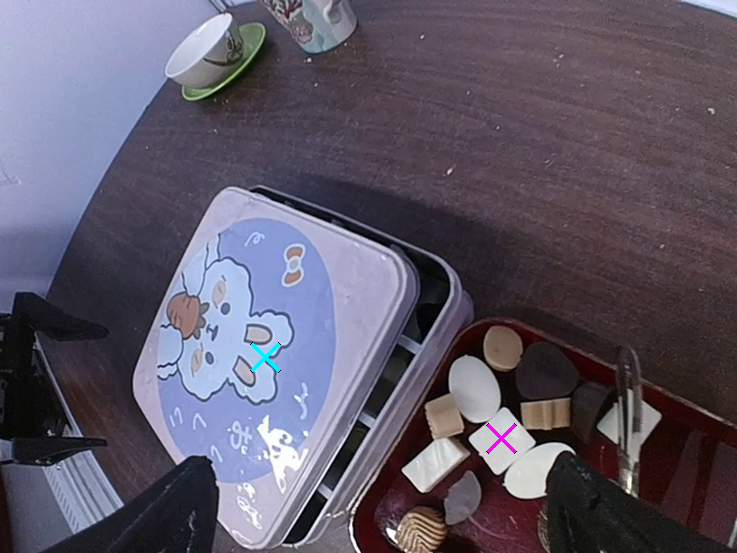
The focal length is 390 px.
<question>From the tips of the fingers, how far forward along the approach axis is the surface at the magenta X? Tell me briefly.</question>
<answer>7 cm or so.</answer>
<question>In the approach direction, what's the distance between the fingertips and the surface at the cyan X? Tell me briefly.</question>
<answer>Around 10 cm to go.</answer>
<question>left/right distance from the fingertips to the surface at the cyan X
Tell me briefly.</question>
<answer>For the surface at the cyan X: 6 cm to the left.</answer>
